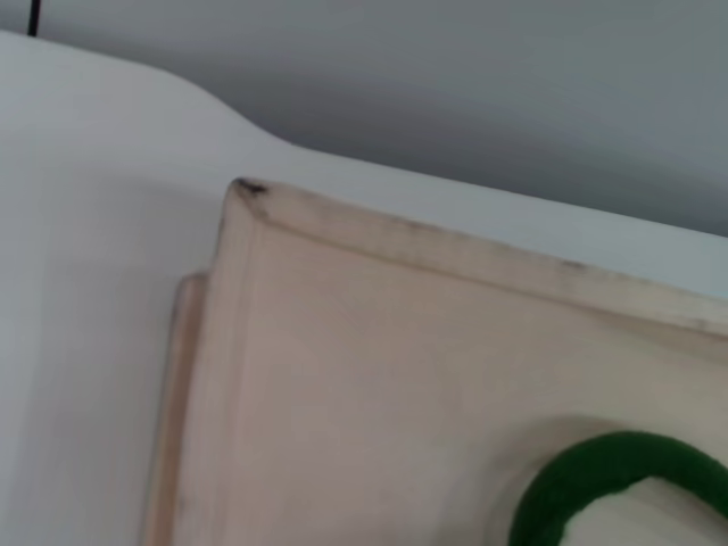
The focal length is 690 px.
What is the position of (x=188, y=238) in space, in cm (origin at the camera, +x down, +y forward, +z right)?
(-1.3, 23.7, -5.7)

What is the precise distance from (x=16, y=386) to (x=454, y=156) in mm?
217

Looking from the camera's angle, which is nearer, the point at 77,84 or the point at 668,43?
the point at 77,84

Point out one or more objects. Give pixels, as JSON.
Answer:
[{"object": "bag", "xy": [375, 375]}, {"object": "strap", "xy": [592, 478]}]

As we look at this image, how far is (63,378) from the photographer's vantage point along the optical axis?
0.205 m

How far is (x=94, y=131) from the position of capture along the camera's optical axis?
238 millimetres

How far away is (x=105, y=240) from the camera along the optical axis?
0.738 ft

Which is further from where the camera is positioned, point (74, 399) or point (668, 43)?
point (668, 43)

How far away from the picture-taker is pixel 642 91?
316 millimetres

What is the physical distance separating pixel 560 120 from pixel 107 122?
0.200 metres

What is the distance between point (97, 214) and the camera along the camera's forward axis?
227mm

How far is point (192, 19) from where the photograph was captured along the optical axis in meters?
0.260

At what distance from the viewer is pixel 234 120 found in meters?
0.264

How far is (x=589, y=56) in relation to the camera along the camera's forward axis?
29.6cm

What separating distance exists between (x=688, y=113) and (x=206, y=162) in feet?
0.749

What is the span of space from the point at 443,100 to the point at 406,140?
0.086 feet

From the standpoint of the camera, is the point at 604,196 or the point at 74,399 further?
the point at 604,196

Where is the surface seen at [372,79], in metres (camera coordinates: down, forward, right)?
(-0.083, 0.293, 0.007)
